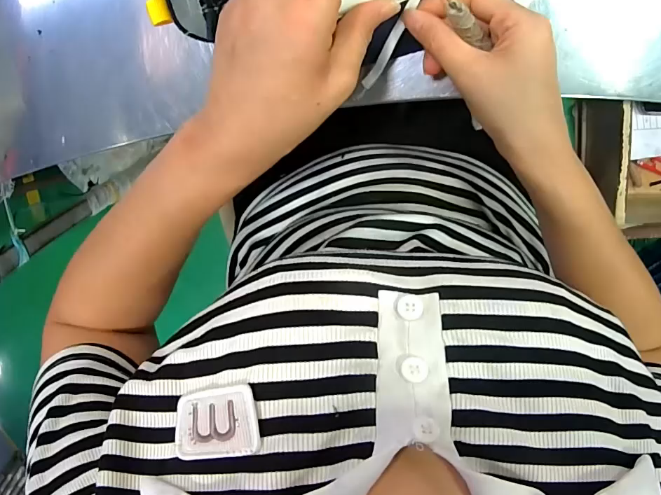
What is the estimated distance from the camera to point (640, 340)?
244 mm

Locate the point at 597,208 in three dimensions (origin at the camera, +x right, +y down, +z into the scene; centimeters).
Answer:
(16.3, -2.5, 22.9)

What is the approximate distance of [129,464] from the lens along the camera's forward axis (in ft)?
0.539

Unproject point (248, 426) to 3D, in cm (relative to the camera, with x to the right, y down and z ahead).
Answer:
(-3.5, 7.3, 16.6)

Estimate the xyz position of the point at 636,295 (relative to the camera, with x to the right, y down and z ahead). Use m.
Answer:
(0.210, 0.032, 0.241)

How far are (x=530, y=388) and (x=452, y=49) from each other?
0.583 feet

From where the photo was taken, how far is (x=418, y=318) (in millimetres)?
186

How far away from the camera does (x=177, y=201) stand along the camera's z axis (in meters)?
0.227

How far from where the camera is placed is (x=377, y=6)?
0.208m

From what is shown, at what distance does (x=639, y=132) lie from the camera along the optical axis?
361mm

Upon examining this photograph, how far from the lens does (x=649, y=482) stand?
123 millimetres

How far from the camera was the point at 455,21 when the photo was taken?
209 millimetres

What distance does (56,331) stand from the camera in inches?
10.73
